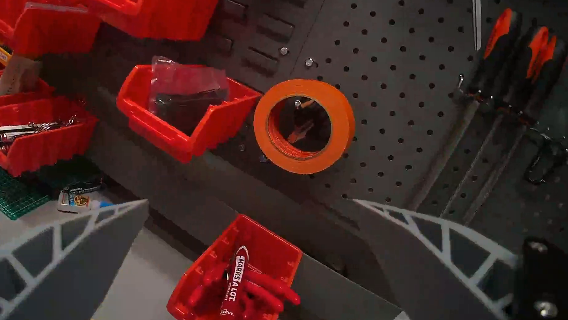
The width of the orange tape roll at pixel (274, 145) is 121 mm.
